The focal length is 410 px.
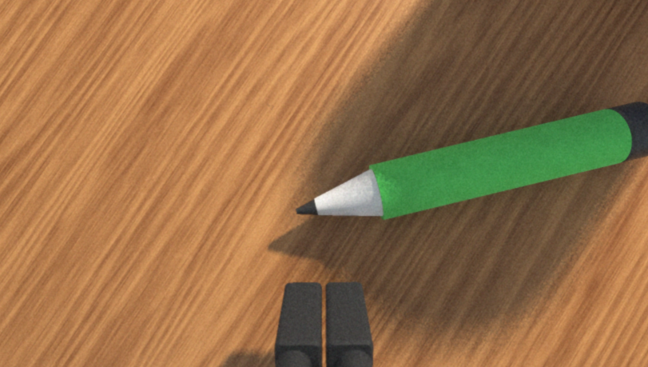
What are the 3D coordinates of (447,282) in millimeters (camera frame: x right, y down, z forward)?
(33, 26, 108)

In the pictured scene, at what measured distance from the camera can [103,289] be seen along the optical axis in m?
0.11

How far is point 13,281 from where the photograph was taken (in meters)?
0.11

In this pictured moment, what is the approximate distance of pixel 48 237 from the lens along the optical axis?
0.11 metres

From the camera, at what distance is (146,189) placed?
11.0 centimetres

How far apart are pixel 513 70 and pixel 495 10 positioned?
17 mm

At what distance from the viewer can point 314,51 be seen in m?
0.11

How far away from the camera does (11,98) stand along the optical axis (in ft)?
0.37

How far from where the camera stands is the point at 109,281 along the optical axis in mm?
108

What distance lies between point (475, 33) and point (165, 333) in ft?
0.38

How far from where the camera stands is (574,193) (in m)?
0.11

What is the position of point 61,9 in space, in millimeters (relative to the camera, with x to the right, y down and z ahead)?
(-73, -48, 114)

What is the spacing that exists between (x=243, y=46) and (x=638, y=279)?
12.2 cm

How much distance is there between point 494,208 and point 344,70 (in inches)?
2.15
